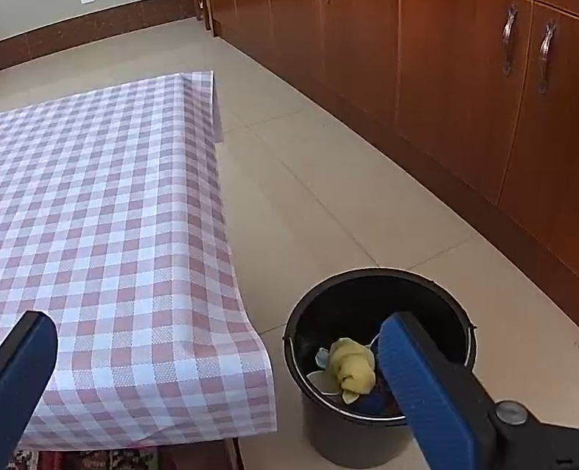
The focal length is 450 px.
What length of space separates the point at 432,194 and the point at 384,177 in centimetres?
14.9

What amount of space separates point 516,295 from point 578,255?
17.6 centimetres

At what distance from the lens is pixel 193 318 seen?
0.318 meters

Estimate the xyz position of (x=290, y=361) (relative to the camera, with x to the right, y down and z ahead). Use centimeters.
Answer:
(0.4, 15.2, 53.3)

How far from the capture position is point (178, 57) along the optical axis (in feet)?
6.921

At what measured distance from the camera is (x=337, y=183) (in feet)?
4.023

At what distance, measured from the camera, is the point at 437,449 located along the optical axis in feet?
0.284

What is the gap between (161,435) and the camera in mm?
340

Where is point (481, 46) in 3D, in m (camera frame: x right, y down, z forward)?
(0.405, -0.368, 0.807)

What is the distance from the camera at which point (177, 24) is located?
258.9 cm

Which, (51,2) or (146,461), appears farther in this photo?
(51,2)

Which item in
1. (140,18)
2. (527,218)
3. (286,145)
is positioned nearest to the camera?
(527,218)

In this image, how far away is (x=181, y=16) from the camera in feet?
8.715

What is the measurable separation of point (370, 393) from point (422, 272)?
0.391 metres

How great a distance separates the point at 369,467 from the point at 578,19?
79.3cm

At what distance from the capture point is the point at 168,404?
30.0cm

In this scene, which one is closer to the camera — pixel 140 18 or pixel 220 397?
pixel 220 397

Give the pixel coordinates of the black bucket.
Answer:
[381,393]
